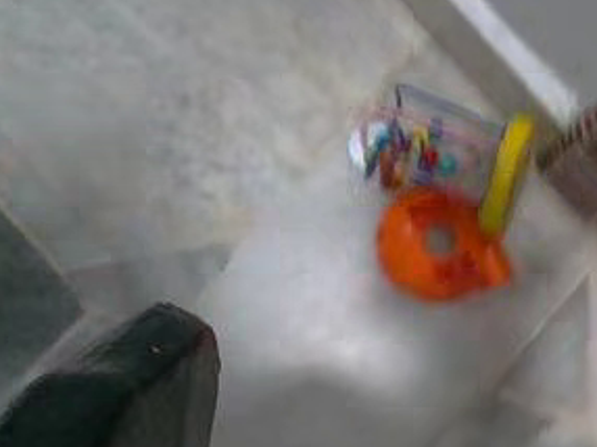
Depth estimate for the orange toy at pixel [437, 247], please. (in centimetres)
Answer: 61.5cm
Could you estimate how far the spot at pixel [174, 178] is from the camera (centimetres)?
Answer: 65.4cm
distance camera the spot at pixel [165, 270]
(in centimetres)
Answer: 64.8cm
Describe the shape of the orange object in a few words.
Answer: Roundish with a protruding corner
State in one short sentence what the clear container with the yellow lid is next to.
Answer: The clear container with the yellow lid is next to a round orange object.
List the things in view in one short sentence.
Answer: In view are an orange object, a clear container with a yellow lid and colorful bits inside, a dark gripper part and a pale tiled floor.
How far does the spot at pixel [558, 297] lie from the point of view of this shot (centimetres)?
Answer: 62.2cm
